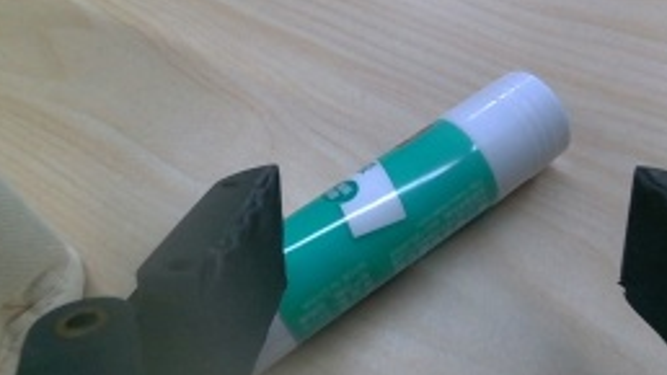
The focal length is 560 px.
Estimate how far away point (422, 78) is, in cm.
17.8
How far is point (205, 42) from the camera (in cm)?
19.3
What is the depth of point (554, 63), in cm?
17.9
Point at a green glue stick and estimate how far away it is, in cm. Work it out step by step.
Location: (381, 218)
Edge pixels: (363, 169), (423, 254)
Apparent size = sqrt((423 - 363)^2 + (254 - 169)^2) = 104 px
Physical size: about 2.4 cm
Distance from the camera = focal length * physical size / apparent size = 560 * 2.4 / 104 = 12.9 cm
